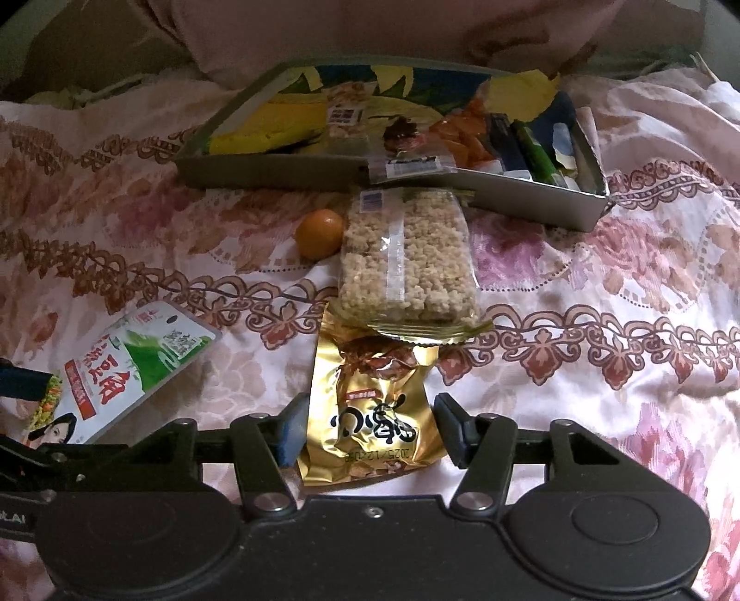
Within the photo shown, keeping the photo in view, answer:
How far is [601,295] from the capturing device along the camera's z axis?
0.185 m

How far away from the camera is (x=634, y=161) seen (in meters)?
0.250

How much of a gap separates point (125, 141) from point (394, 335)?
1.430 ft

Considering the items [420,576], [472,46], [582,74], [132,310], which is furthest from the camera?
[472,46]

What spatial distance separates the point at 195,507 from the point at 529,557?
0.057 metres

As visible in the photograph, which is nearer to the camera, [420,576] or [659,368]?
[420,576]

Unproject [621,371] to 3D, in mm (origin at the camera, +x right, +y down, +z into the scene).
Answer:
(138, 29, 156)

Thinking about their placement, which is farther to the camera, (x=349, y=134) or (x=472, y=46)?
(x=472, y=46)

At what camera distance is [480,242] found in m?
0.213

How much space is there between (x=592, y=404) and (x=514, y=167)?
186 millimetres

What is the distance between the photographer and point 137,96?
40.0 cm

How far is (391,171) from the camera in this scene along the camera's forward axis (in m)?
0.201

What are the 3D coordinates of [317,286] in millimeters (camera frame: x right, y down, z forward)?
(-34, -20, 203)

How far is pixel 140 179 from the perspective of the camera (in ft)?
0.920

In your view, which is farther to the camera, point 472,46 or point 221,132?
point 472,46

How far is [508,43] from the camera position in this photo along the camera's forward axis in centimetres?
39.3

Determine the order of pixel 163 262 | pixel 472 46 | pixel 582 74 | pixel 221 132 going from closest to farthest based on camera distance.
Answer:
pixel 163 262
pixel 221 132
pixel 582 74
pixel 472 46

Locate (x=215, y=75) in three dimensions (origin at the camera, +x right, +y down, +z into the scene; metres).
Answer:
(-0.246, -0.379, 0.398)

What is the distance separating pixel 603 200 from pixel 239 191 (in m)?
0.283

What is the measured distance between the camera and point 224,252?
22.3cm

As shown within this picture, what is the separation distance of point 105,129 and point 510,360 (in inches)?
24.13

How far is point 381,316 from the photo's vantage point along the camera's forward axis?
17.6 centimetres

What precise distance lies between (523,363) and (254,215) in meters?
0.211
